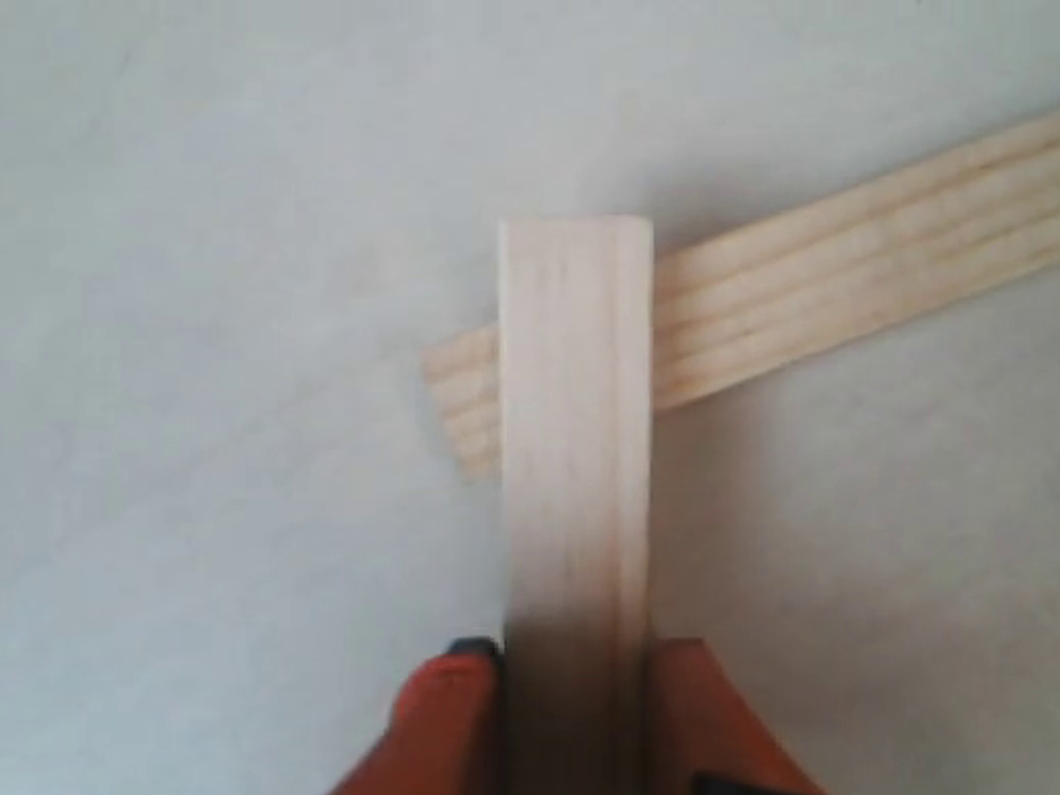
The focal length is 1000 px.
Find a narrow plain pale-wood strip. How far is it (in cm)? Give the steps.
Location: (787, 287)
Endpoints: (915, 167), (964, 297)
Size in pixels = √((964 − 915)² + (297 − 167)²) = 139 px
Actual size ≈ 1.8 cm
Distance from the camera = focal length × actual size / size in pixels = 1000 × 1.8 / 139 = 12.9 cm
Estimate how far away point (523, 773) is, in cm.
8.5
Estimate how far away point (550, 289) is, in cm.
11.0
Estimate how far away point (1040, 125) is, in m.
0.126
